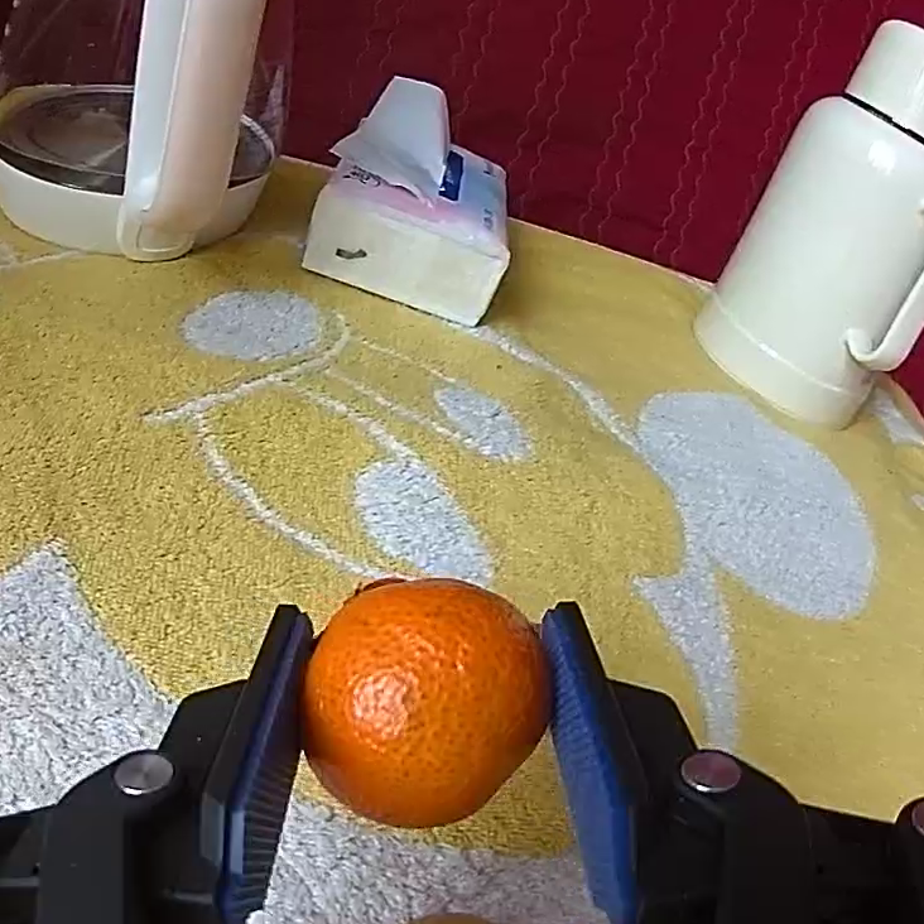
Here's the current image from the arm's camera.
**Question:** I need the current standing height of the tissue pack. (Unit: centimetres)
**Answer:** 6.5 cm

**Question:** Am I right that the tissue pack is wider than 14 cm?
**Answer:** no

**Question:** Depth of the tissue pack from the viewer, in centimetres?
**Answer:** 34.6 cm

